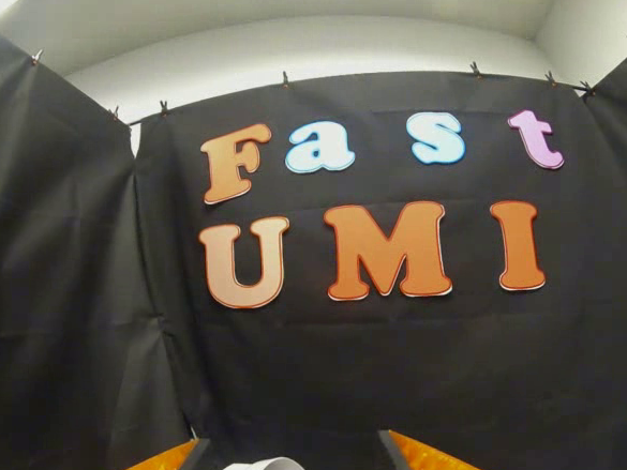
Q: I need to know: is the spot at [504, 367] over 200 centimetres from the camera?
A: no
Q: how much deeper in the frame is the spot at [148, 215] than the spot at [442, 321]
Round it. Don't use digits.
A: twenty-seven centimetres
Q: I'd like to know which is nearer the camera: the spot at [207, 241] or the spot at [113, 327].
A: the spot at [113, 327]
